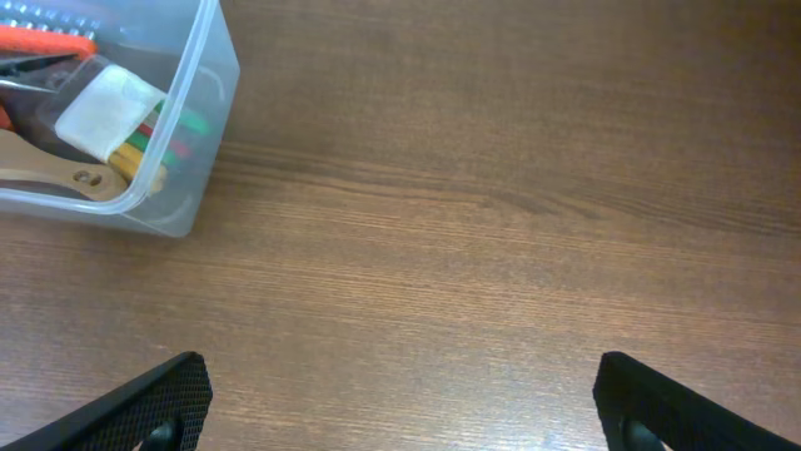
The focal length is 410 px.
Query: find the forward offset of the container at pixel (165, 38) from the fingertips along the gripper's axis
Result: 30.5cm
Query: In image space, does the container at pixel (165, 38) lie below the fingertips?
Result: no
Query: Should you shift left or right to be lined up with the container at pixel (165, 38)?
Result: left
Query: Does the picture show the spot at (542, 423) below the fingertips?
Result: yes
